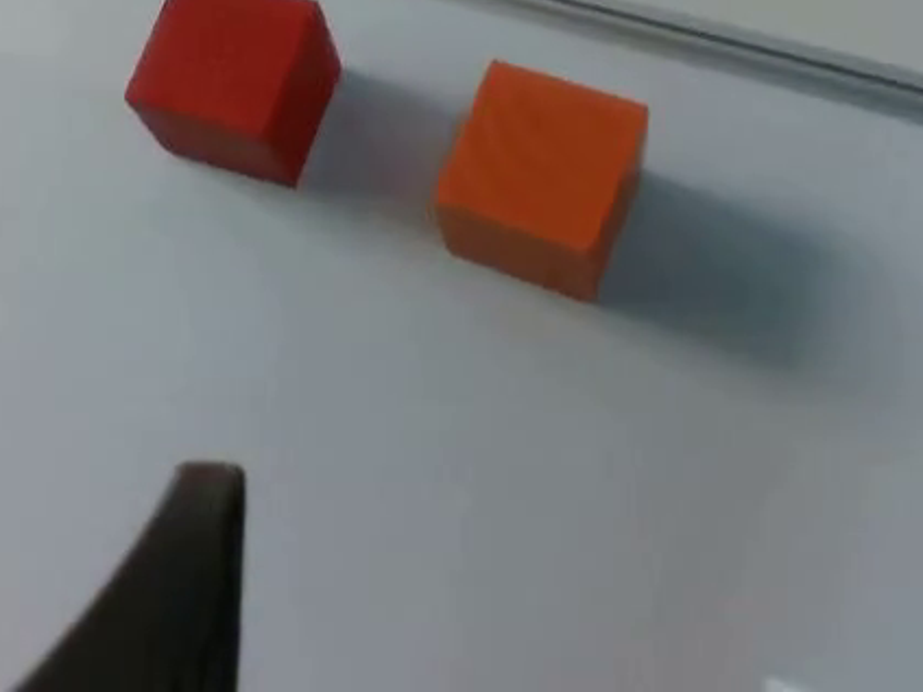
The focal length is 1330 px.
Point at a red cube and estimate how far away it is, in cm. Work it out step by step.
Position in the image: (238, 68)
Edges: (150, 41), (323, 107)
Size in the image = √((323 − 150)² + (107 − 41)²) = 185 px
Physical size ≈ 6.3 cm
Depth = focal length × physical size ÷ size in the image = 1330 × 6.3 ÷ 185 = 45.3 cm
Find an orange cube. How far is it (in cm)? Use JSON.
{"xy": [540, 180], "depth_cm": 38.0}
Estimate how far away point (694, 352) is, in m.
0.408
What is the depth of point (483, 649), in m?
0.391
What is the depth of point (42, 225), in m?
0.466
